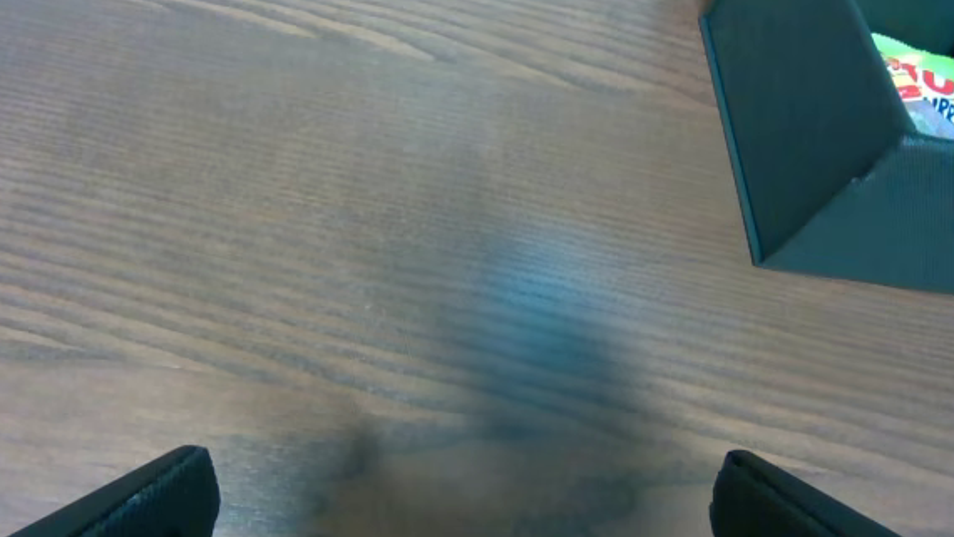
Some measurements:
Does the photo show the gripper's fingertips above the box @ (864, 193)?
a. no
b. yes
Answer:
a
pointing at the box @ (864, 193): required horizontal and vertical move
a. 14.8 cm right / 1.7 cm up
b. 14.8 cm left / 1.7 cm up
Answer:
a
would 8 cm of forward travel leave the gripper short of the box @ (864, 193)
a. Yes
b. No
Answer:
a
